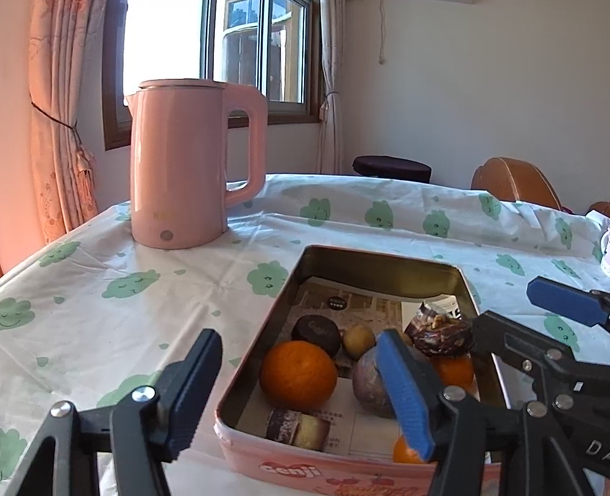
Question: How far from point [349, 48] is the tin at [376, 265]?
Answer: 2615 millimetres.

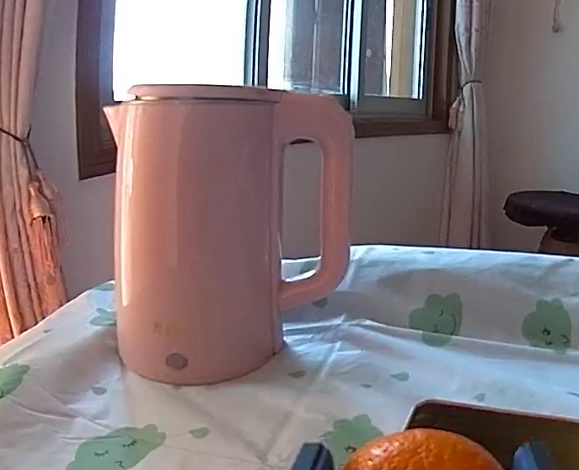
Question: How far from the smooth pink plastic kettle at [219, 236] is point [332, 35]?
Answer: 1621 millimetres.

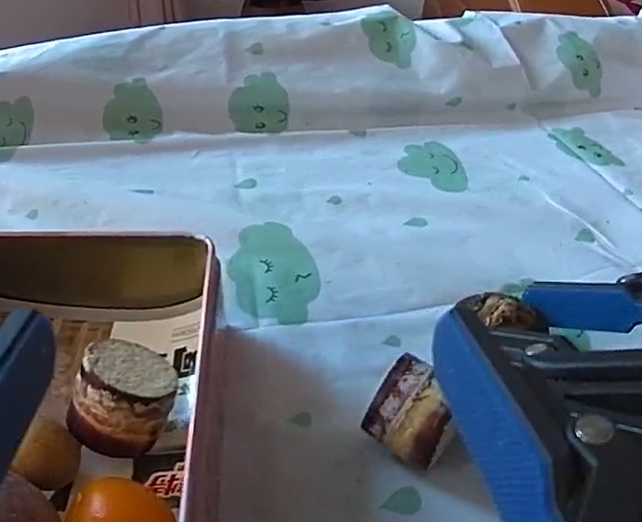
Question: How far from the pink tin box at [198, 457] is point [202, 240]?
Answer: 95 millimetres.

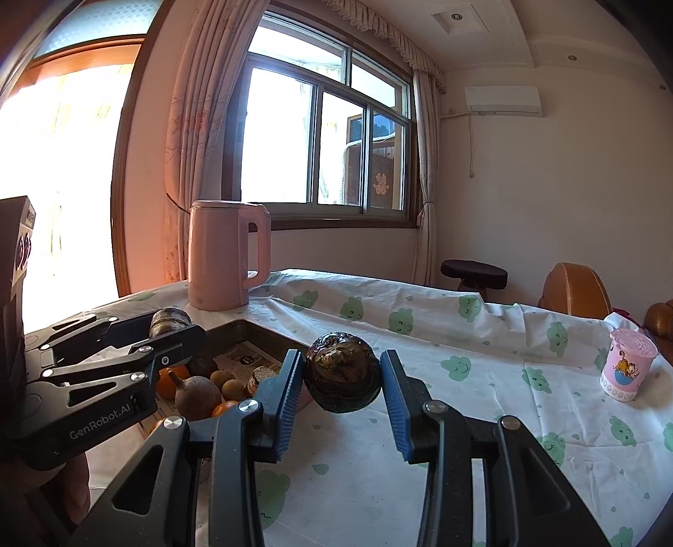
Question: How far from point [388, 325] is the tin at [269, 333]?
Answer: 207 millimetres.

